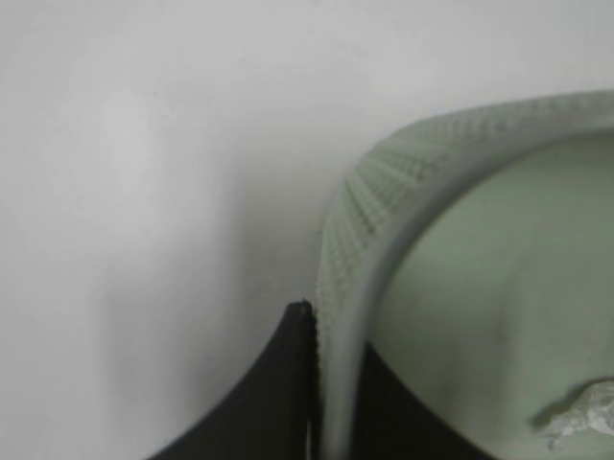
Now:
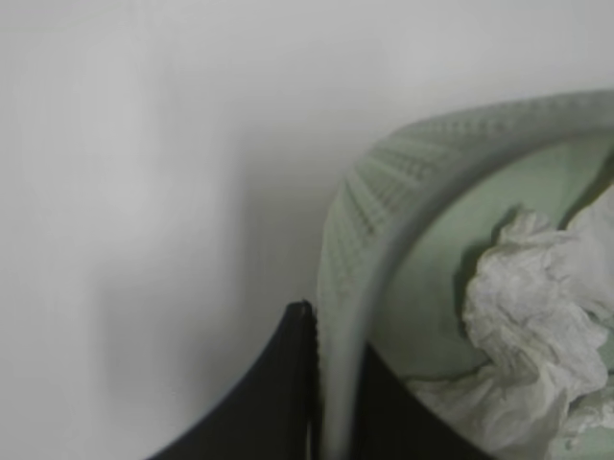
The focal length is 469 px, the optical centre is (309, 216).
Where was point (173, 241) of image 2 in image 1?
[172, 168]
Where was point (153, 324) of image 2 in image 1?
[155, 249]
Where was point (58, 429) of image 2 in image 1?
[62, 353]
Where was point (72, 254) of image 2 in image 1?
[77, 180]
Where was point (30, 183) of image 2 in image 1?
[38, 111]
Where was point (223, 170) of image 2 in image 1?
[218, 101]
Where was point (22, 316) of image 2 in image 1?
[29, 240]
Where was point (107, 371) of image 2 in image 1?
[111, 295]
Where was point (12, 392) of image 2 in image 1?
[19, 316]
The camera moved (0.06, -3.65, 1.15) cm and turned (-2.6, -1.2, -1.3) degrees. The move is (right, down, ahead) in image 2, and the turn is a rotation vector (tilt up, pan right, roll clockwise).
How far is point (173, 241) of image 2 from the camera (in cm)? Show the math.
In image 1: (172, 168)
Lens distortion: small
Without the rotation = (172, 168) rotated by (2.6, 1.2, 1.3) degrees = (183, 144)
Shift in y = 144 - 241 = -97 px
Pixels from centre = 144 - 216 = -72 px
Depth = (focal length · move down - pixels from centre · move ahead) / shift = (469 · (-3.65) - (-72) · 1.15) / (-97) = (-1711.85 - (-82.8)) / (-97) = -1629.05 / (-97) = 16.8 cm
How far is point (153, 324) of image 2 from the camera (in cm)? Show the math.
In image 1: (155, 249)
Lens distortion: small
Without the rotation = (155, 249) rotated by (2.6, 1.2, 1.3) degrees = (166, 224)
Shift in y = 224 - 324 = -100 px
Pixels from centre = 224 - 216 = 8 px
Depth = (focal length · move down - pixels from centre · move ahead) / shift = (469 · (-3.65) - 8 · 1.15) / (-100) = (-1711.85 - 9.2) / (-100) = -1721.05 / (-100) = 17.2 cm
